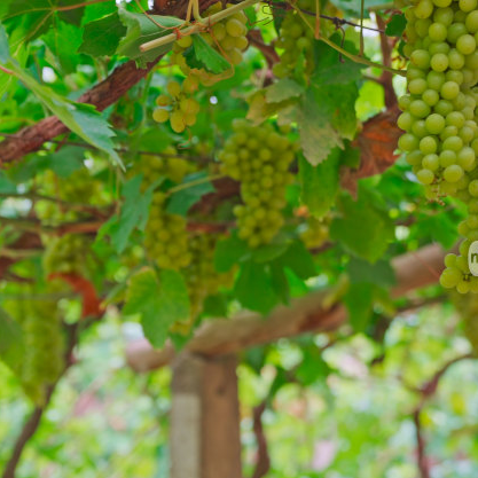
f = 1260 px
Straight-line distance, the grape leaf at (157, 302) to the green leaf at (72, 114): 0.48 m.
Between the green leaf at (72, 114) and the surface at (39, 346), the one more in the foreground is the green leaf at (72, 114).
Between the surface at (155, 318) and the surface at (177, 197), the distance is 0.16 m.
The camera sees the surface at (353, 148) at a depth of 1.52 m.
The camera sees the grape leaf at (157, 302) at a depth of 1.65 m.
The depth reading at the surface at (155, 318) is 1.64 m.
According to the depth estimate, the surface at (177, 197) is 1.66 m from the camera.
